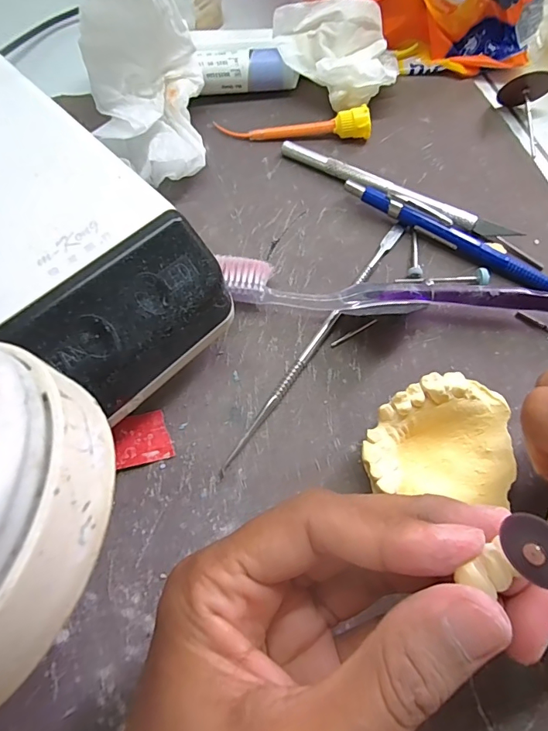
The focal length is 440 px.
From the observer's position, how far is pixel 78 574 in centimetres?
7.1

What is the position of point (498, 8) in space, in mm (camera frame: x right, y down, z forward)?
(147, -234, 258)

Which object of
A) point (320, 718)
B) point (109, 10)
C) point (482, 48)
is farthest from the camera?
point (482, 48)

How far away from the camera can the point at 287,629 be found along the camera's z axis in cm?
14.0

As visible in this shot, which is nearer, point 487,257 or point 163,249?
point 163,249

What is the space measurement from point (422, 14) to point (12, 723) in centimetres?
38.9

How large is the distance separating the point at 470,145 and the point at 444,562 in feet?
0.80

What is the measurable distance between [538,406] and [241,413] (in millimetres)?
116

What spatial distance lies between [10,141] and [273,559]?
16.7 centimetres

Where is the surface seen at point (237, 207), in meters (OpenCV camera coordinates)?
(-0.019, -0.086, 0.234)

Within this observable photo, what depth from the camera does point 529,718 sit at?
0.15 metres

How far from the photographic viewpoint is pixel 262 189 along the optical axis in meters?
0.24

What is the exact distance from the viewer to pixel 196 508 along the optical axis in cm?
18.2

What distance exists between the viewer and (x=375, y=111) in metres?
0.26

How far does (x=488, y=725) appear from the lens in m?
0.15

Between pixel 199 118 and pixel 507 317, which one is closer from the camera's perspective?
pixel 507 317

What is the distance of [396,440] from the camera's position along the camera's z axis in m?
0.18

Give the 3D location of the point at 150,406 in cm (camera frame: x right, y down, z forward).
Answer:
(-5.2, 1.7, 19.6)

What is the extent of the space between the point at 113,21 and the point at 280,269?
0.13 m

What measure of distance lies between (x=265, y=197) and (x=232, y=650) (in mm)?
202

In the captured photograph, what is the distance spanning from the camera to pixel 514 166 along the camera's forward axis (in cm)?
24.2

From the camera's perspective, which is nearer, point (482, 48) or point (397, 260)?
point (397, 260)

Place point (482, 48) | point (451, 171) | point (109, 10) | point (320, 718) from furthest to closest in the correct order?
point (482, 48) > point (451, 171) > point (109, 10) > point (320, 718)
